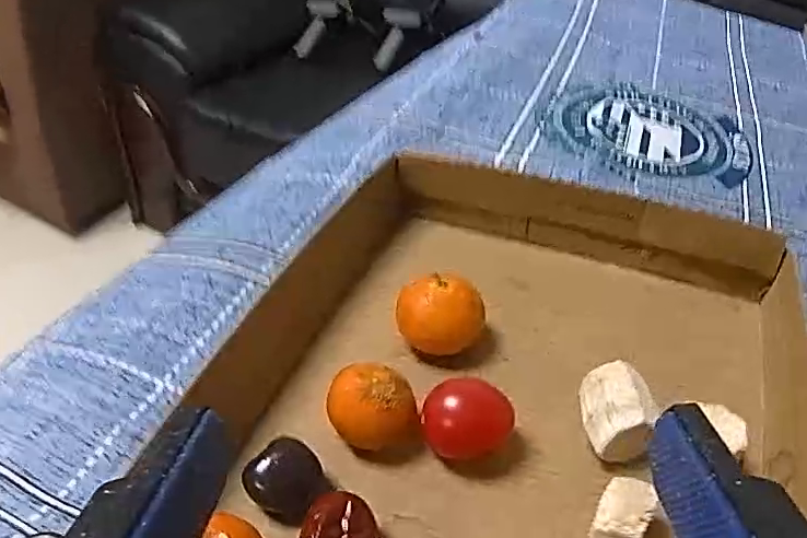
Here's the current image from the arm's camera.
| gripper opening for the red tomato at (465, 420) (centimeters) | 3 |
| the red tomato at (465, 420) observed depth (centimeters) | 22 |
